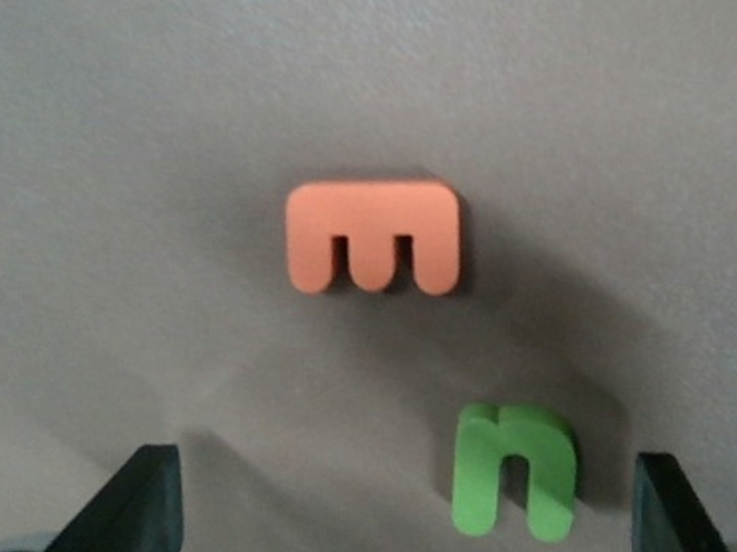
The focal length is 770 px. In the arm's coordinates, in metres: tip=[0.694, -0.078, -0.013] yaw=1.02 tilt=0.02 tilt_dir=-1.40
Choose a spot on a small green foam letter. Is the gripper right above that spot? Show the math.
Small green foam letter: at (477, 475)
Spot straight below the gripper: (408, 488)
Offset right in the image ≈ 0.014 m
Offset up in the image ≈ 0.011 m
Image right, in the arm's axes = (cos(yaw), sin(yaw)) = (cos(1.02), sin(1.02)) = (0.523, 0.852)
Image up, in the arm's axes = (-sin(yaw), cos(yaw)) = (-0.852, 0.523)
Move = offset right × image right + offset up × image up = 0.014 × (0.523, 0.852) + 0.011 × (-0.852, 0.523) = (-0.002, 0.018) m
Goal = tip + move = (0.694, -0.078) + (-0.002, 0.018) = (0.692, -0.060) m
Length of the move = √((-0.002)² + 0.018²) = 0.018 m
Lined up (within 0.02 m)? 0.018 < 0.02, so yes
